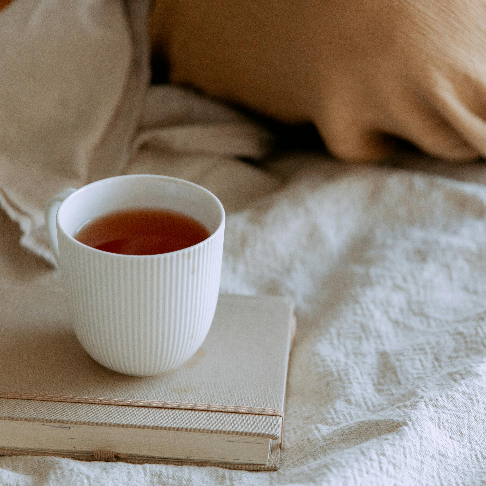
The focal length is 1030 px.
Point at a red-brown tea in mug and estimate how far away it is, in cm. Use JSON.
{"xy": [143, 231], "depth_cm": 56.2}
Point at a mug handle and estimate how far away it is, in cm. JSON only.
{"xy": [52, 218], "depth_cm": 56.1}
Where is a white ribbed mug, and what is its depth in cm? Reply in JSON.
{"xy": [138, 285], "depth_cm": 52.0}
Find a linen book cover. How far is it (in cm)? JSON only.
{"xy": [101, 405], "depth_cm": 54.6}
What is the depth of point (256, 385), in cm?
56.5
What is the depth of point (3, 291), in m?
0.615
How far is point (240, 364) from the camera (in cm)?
57.8
